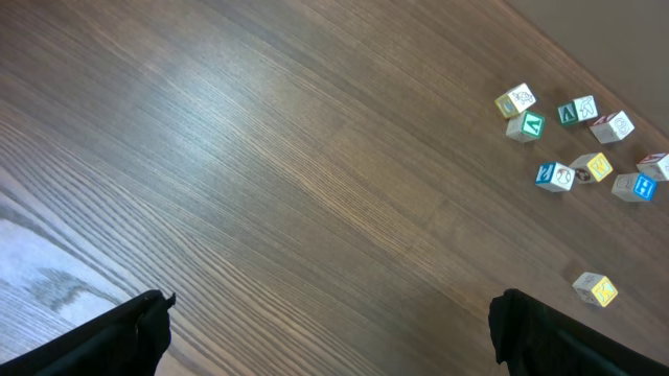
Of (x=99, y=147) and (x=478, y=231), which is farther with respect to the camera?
(x=478, y=231)

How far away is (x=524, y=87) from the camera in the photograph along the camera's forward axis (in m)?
0.45

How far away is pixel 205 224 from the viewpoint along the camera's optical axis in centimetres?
40.1

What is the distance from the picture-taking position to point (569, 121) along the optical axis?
472 mm

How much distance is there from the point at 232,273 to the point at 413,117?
30.2cm

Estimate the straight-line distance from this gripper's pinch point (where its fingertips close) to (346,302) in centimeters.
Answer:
34.1

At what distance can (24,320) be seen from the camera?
0.37 metres

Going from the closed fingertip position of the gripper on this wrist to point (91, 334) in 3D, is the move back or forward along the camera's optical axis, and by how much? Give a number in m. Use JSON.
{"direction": "back", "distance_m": 0.027}

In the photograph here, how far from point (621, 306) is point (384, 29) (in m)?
0.51

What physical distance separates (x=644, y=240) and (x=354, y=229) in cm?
43.3

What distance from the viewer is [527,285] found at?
0.46 metres

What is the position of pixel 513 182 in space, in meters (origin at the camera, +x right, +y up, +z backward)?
(0.247, 0.009, -0.466)

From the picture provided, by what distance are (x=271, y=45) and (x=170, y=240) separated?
269 mm

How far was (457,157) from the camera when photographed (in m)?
0.46

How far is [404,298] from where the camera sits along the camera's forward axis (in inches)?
16.93

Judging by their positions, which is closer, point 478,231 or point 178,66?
point 178,66

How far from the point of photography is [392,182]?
0.44 m

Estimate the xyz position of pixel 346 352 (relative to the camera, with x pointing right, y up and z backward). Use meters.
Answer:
(0.014, -0.200, -0.414)

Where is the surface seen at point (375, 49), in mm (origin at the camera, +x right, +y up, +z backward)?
(55, 186, -451)

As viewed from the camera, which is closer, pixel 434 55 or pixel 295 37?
pixel 295 37

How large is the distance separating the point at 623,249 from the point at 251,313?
526 mm

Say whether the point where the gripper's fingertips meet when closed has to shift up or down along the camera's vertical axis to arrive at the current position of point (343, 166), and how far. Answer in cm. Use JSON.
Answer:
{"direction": "up", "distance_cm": 6.2}

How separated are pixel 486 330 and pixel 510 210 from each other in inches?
6.43

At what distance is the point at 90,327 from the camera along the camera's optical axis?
0.07 m

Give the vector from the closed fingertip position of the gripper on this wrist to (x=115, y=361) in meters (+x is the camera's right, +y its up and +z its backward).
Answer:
(-0.048, -0.005, 0.020)
